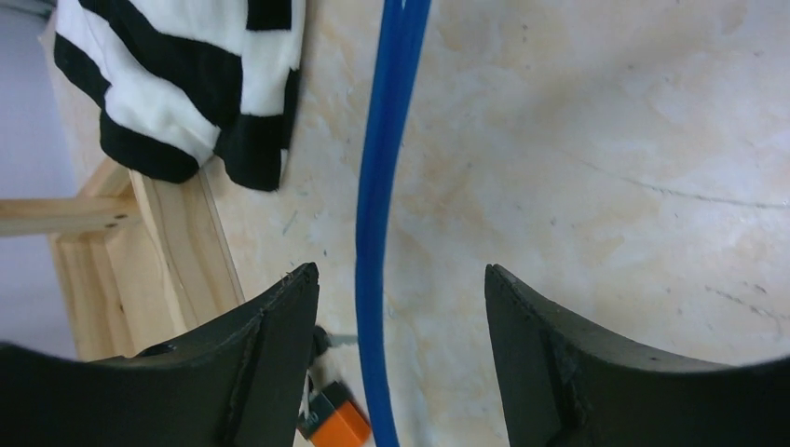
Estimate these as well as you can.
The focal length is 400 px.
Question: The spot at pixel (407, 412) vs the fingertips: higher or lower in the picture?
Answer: lower

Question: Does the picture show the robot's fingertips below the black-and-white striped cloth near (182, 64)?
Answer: yes

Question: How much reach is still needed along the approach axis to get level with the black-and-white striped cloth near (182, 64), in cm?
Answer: about 20.0 cm

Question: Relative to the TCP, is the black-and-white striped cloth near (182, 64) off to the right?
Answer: no

